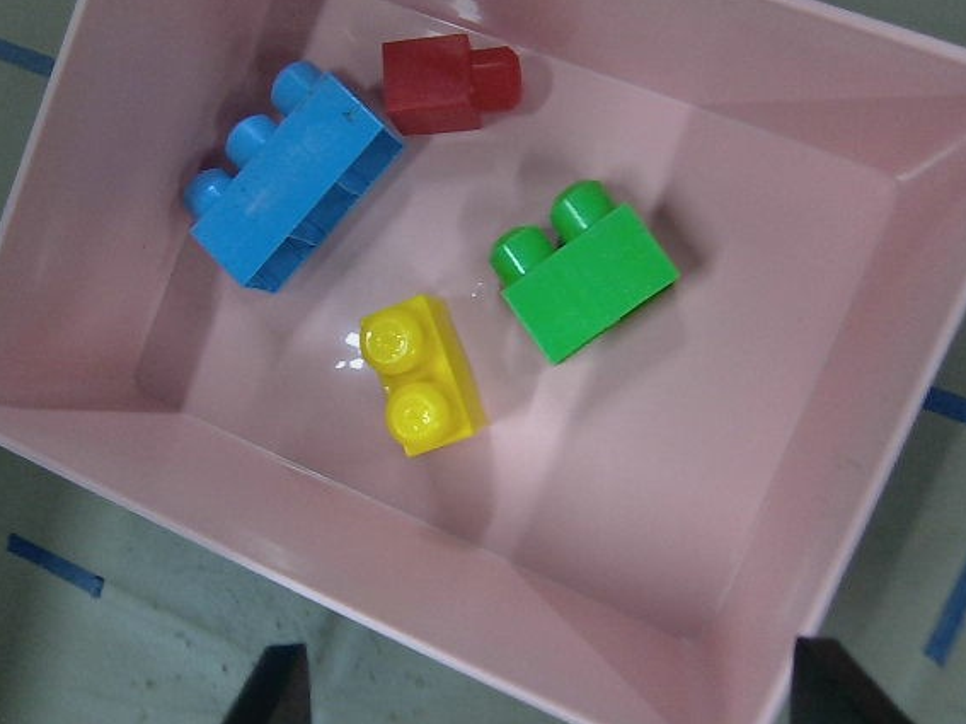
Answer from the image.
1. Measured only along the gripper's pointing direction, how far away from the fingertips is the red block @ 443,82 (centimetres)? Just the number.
19.3
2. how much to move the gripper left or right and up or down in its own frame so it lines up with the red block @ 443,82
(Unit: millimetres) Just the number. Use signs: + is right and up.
-31, 159
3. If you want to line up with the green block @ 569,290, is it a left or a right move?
right
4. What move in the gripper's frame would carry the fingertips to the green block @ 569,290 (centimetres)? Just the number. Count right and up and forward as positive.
2.1, 7.2, 17.2
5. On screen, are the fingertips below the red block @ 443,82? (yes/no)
Yes
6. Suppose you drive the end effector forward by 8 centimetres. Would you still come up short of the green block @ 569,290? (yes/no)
Yes
